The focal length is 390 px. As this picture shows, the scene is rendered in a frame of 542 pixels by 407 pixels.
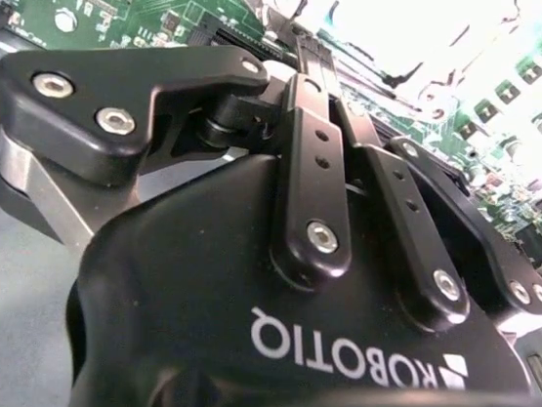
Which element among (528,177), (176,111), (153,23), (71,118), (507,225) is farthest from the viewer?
(507,225)

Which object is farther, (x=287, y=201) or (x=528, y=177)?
(x=528, y=177)

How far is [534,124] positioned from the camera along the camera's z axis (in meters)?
0.171

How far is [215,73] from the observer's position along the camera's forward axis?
0.311 feet

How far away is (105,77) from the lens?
7.7cm

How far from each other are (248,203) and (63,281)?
6.1 cm

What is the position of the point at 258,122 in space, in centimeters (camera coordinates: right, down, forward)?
(-0.4, -2.2, 10.8)

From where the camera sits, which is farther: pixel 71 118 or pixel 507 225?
pixel 507 225

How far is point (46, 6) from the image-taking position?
0.138m

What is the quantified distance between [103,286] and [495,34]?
0.154 meters

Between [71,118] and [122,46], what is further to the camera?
[122,46]

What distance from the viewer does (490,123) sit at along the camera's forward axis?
0.548ft

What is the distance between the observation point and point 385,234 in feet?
0.267

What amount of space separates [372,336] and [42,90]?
7.1 cm

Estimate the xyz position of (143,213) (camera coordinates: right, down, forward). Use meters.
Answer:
(-0.021, 0.002, 0.063)

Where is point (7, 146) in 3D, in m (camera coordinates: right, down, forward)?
(-0.050, -0.011, 0.073)

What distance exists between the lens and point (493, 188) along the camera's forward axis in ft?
0.649

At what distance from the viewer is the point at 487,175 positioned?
7.52 inches

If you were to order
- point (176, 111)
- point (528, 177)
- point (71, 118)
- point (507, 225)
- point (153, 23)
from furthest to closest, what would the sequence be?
point (507, 225), point (528, 177), point (153, 23), point (176, 111), point (71, 118)

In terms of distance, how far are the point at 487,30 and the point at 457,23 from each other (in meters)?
0.013

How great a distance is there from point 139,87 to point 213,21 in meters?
0.073

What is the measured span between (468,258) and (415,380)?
44 mm

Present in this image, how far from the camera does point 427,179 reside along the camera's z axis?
0.106 m
